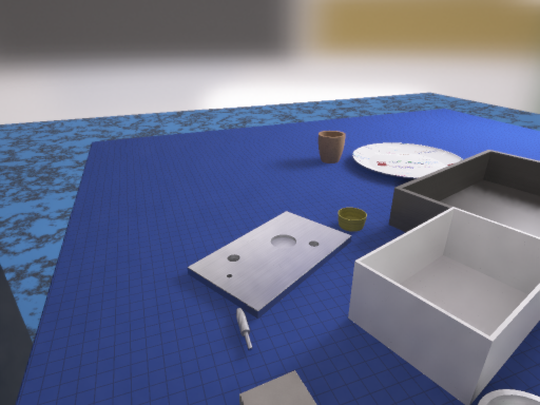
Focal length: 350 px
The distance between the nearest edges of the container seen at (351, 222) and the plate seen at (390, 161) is 16 cm.
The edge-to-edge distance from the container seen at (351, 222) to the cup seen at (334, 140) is 22 cm.
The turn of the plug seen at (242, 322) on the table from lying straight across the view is 74 deg.
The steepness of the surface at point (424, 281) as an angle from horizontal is 0 deg.
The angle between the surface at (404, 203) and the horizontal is 90 deg.
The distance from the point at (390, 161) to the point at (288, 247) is 37 cm.
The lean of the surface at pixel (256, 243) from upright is 90 deg.
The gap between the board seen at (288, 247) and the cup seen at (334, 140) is 23 cm.
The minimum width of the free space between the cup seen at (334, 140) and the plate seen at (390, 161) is 2 cm.
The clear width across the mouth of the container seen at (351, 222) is 4 cm.
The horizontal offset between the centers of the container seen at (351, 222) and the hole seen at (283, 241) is 11 cm.
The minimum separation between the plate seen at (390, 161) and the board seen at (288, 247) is 21 cm.
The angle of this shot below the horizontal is 26 deg.
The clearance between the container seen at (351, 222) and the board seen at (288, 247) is 2 cm.
